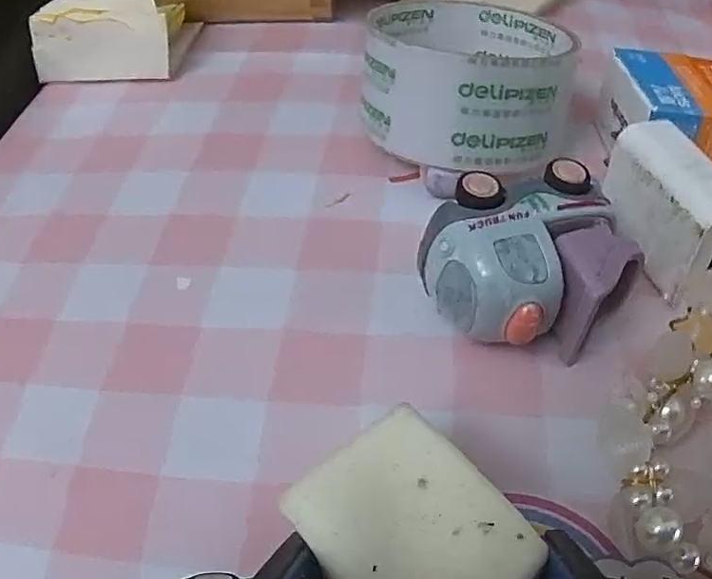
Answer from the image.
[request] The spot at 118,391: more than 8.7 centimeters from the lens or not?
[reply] yes
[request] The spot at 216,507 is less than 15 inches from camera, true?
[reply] yes
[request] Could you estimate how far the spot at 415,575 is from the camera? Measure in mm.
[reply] 131 millimeters
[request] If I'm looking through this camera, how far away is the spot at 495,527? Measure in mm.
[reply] 136 millimeters
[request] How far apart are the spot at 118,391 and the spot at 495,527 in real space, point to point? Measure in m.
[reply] 0.122 meters
